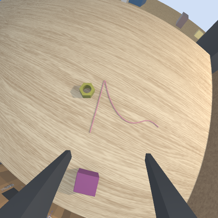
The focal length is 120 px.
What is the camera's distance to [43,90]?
327 millimetres

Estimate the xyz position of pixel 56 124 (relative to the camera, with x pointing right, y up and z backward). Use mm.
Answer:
(-146, -43, -307)

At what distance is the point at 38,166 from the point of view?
0.874 feet

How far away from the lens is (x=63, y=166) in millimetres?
81

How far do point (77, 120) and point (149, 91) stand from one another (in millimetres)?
242

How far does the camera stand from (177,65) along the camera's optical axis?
43.6 centimetres

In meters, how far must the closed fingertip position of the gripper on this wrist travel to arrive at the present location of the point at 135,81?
0.325

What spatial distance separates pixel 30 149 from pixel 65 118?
5.54 inches

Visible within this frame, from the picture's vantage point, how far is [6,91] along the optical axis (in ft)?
1.006

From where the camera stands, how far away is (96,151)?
30.2 cm

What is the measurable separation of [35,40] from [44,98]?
277 millimetres

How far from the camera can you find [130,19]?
0.484m

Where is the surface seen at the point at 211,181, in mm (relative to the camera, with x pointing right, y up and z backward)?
(459, -335, -330)

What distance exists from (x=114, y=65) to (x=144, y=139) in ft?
0.838

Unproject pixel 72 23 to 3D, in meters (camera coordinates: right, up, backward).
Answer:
(-0.171, 0.376, -0.424)

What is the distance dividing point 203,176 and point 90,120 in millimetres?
599

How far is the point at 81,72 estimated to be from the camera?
0.360m

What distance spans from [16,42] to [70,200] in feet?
2.061

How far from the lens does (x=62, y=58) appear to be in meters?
0.366
